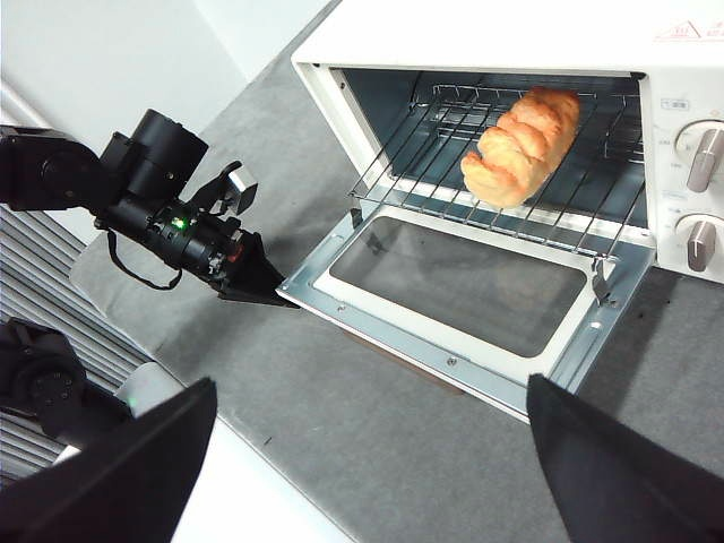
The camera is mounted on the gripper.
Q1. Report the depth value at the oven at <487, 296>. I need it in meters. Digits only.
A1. 0.463

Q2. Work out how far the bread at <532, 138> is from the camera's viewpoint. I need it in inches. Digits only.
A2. 14.9

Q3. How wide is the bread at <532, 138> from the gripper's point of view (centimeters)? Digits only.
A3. 5.7

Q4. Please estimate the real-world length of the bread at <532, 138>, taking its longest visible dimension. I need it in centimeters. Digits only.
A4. 10.6

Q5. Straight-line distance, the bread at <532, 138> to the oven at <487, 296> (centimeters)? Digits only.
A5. 14.9

